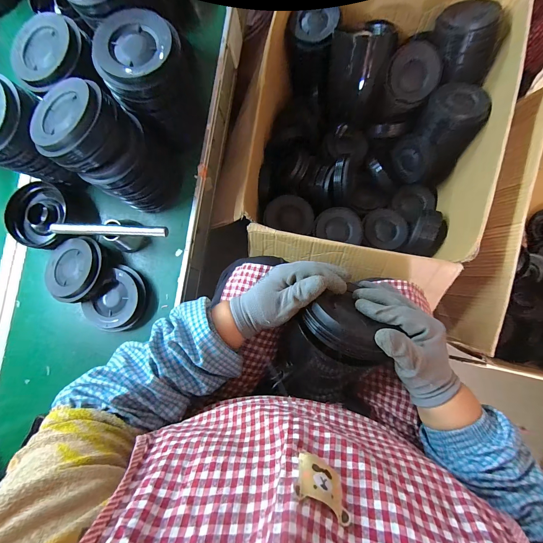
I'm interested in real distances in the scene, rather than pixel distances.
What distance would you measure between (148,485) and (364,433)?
0.19 meters

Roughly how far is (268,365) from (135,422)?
172 mm

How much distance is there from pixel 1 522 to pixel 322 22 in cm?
90.0

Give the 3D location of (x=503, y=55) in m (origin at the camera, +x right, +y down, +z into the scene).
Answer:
(0.504, -0.469, 0.571)

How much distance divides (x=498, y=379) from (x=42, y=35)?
1.79m

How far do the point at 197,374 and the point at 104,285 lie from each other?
30.1 cm

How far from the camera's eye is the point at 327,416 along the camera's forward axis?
10.66 inches

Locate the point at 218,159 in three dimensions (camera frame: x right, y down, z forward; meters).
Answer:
(-0.134, -0.281, 0.672)

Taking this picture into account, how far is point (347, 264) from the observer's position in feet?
1.72

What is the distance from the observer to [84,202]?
0.58 metres

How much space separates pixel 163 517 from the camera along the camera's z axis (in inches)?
6.98

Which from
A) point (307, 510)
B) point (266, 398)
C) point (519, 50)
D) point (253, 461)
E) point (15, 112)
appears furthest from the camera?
point (519, 50)

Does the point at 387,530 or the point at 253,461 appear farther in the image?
the point at 253,461

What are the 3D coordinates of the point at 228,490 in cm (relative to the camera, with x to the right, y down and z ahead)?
(-3.1, 16.3, 19.1)

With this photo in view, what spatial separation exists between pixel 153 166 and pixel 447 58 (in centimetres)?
69.2

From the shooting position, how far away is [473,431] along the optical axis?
0.27 metres

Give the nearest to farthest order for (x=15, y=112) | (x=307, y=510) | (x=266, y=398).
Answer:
(x=307, y=510) < (x=266, y=398) < (x=15, y=112)

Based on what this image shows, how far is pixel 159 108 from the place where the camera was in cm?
44.6

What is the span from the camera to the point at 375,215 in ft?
2.22

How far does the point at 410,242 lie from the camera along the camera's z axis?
24.46 inches

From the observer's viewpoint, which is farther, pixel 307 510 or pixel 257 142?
pixel 257 142

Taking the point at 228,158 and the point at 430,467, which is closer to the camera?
the point at 430,467

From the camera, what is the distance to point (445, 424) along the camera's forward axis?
0.925 feet
